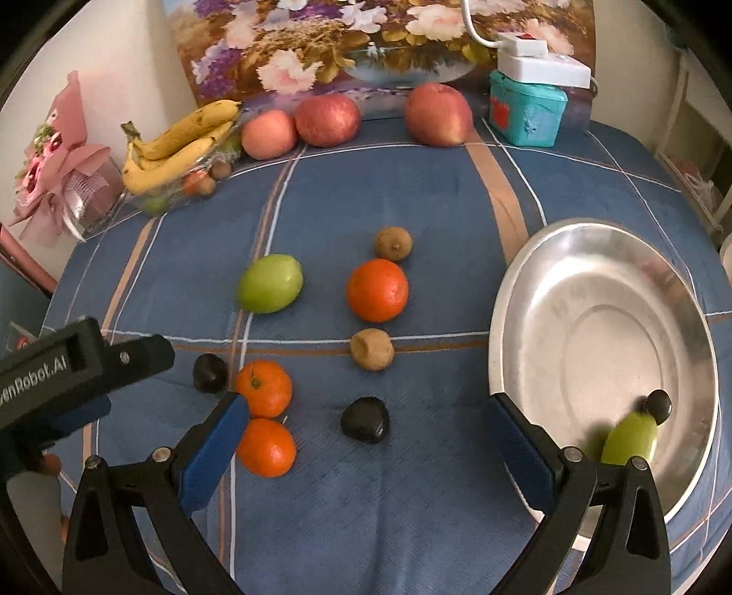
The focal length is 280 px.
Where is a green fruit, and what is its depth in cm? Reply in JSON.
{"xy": [270, 283], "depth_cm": 17.2}
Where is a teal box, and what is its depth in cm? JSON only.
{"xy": [527, 112], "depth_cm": 20.4}
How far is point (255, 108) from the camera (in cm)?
28.8
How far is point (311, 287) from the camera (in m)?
0.198
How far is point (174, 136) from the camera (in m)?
0.240
